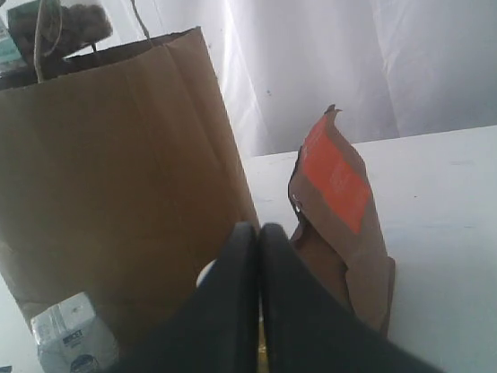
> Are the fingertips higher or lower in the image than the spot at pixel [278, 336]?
The fingertips are higher in the image.
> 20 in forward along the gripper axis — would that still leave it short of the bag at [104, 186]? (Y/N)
N
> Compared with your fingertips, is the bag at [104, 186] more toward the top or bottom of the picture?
The bag at [104, 186] is closer to the top edge than the fingertips.
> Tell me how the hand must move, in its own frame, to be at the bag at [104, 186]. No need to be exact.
It's 10 cm left, 8 cm down and 20 cm forward in the gripper's frame.
